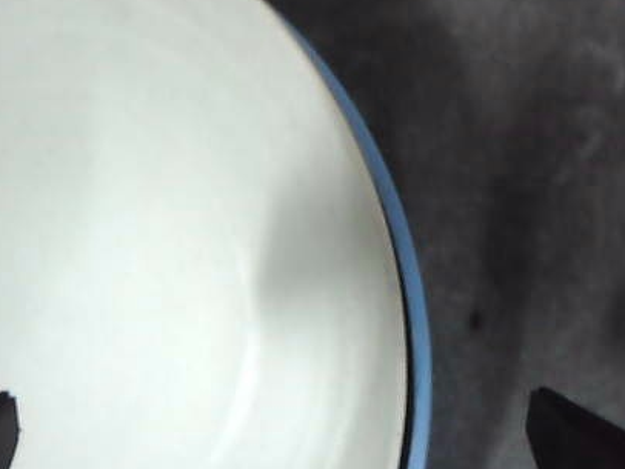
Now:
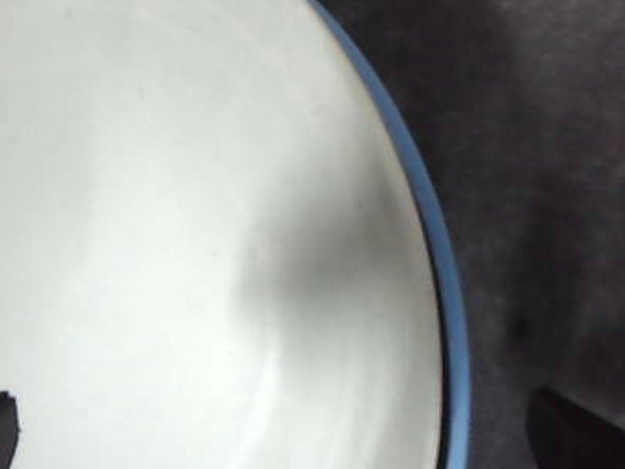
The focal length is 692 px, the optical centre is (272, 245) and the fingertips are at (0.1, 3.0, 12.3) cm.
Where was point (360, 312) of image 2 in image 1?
[334, 308]
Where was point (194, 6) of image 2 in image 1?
[180, 28]
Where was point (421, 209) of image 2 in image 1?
[387, 213]
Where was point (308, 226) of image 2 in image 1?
[284, 230]
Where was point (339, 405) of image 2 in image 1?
[315, 393]
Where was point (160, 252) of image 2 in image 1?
[147, 257]
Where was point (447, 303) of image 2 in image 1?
[410, 298]
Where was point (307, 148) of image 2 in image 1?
[283, 159]
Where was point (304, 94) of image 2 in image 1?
[280, 110]
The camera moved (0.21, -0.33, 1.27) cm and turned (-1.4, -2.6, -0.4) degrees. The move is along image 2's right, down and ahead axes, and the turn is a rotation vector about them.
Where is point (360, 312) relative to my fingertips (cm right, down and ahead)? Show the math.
Match in image 1: (334, 308)
Lens distortion: small
With the camera's turn undone = (334, 308) rotated by (1.4, 2.6, 0.4) degrees = (365, 292)
Disparity in y = 292 - 312 = -20 px
Pixels from centre = 292 - 245 = 47 px
Depth = (focal length · move down - pixels from centre · move ahead) / disparity = (692 · (-0.33) - 47 · 1.27) / (-20) = (-228.36 - 59.69) / (-20) = -288.05 / (-20) = 14.4 cm
Right of the camera = (x - centre x) · depth / focal length = (360 - 272) · 14.4 / 692 = 1.8 cm
Down from the camera = (y - centre y) · depth / focal length = (312 - 245) · 14.4 / 692 = 1.4 cm
From the fingertips = (right, down, depth) - fingertips = (1.8, 1.4, 14.4) - (0.1, 3.0, 12.3) = (1.7, -1.6, 2.1) cm
Between the fingers? no
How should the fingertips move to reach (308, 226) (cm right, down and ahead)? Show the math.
Match in image 1: (284, 230)
Lens distortion: small
With the camera's turn undone = (284, 230) rotated by (1.4, 2.6, 0.4) degrees = (316, 213)
Disparity in y = 213 - 226 = -13 px
Pixels from centre = 213 - 245 = -32 px
Depth = (focal length · move down - pixels from centre · move ahead) / disparity = (692 · (-0.33) - (-32) · 1.27) / (-13) = (-228.36 - (-40.64)) / (-13) = -187.72 / (-13) = 14.4 cm
Right of the camera = (x - centre x) · depth / focal length = (308 - 272) · 14.4 / 692 = 0.7 cm
Down from the camera = (y - centre y) · depth / focal length = (226 - 245) · 14.4 / 692 = -0.4 cm
From the fingertips = (right, down, depth) - fingertips = (0.7, -0.4, 14.4) - (0.1, 3.0, 12.3) = (0.6, -3.4, 2.1) cm
Between the fingers? no
